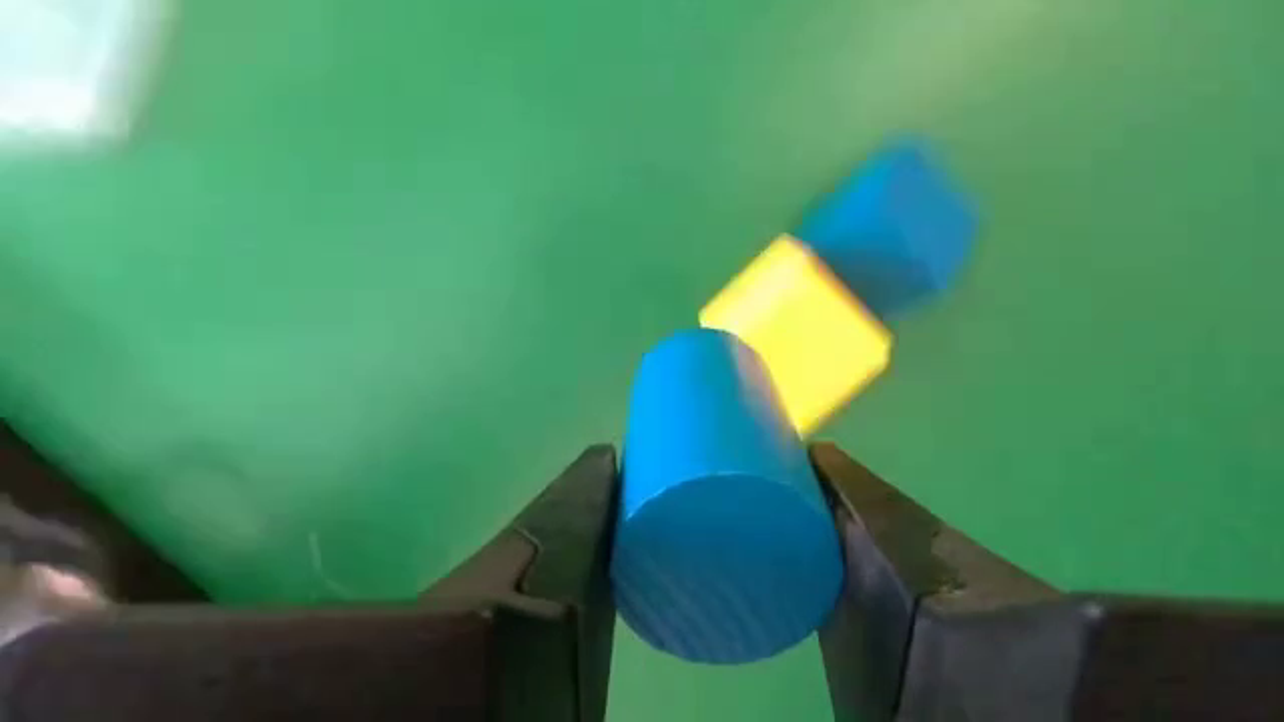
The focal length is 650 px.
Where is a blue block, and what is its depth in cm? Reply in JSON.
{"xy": [895, 221], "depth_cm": 16.4}
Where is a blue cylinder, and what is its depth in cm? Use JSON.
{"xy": [719, 500], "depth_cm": 7.7}
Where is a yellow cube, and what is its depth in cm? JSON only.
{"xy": [799, 331], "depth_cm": 14.7}
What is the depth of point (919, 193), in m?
0.165
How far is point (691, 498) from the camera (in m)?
0.077
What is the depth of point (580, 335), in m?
0.182
